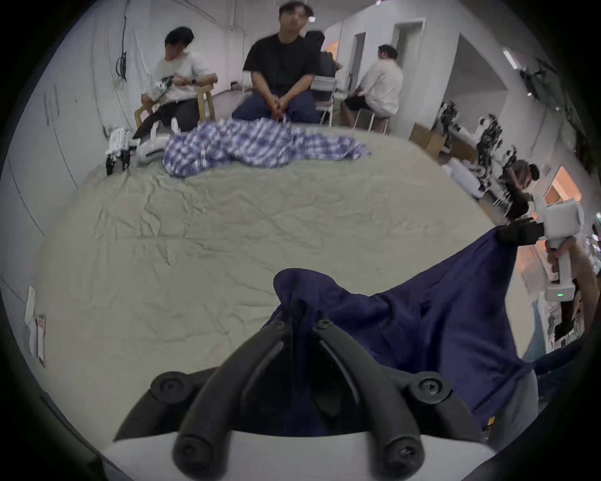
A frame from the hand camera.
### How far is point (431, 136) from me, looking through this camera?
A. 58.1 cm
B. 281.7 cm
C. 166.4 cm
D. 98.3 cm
C. 166.4 cm

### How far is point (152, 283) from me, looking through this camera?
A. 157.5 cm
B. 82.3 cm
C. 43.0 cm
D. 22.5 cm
D. 22.5 cm

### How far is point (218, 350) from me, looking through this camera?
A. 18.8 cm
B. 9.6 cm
A. 18.8 cm

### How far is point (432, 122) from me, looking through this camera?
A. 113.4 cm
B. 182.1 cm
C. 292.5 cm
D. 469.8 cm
B. 182.1 cm

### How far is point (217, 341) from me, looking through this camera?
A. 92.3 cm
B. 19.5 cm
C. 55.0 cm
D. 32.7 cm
B. 19.5 cm

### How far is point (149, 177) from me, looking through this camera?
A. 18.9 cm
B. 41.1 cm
B. 41.1 cm

